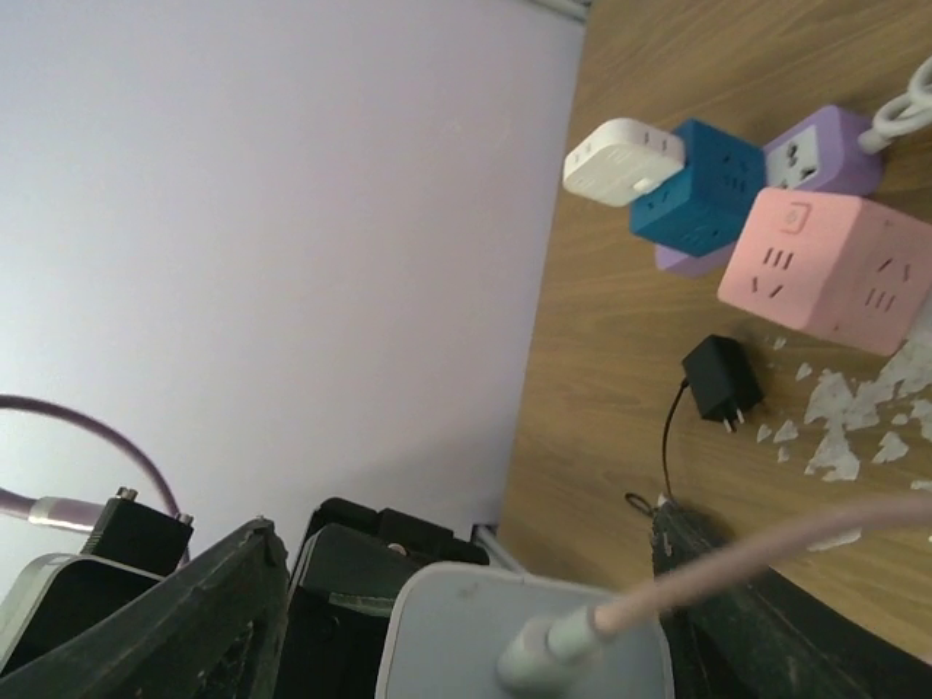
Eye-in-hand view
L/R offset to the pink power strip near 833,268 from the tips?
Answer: Right: 0.151 m.
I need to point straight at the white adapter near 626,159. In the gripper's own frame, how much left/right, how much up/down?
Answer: Right: 0.092 m and up: 0.026 m.
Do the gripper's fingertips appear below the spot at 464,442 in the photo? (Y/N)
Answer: Y.
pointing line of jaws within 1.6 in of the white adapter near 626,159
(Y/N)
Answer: N.
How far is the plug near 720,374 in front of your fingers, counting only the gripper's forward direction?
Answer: 0.255 m.
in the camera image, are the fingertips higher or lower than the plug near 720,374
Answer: Lower.
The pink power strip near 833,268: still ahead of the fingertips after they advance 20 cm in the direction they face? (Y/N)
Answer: N.
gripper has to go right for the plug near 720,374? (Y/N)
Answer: Y.
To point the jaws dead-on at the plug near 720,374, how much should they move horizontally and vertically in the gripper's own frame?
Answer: Right: 0.164 m and down: 0.106 m.
